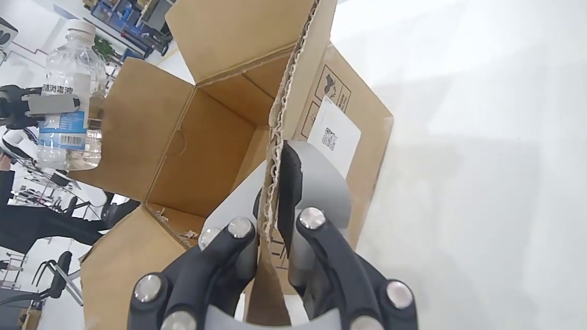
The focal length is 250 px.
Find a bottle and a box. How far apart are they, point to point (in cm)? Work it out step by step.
Bottle: pixel (70, 139), depth ≈ 28.9 cm
Box: pixel (249, 26), depth ≈ 26.3 cm
Offset in the image plane ≈ 24.3 cm
Depth offset = 28.9 − 26.3 = 2.6 cm
Straight-line distance = √(offset in the image plane² + depth offset²) = √(24.3² + 2.6²) = 24.4 cm
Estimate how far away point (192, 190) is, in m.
0.402
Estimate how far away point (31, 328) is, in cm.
346.5
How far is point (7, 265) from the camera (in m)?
3.716
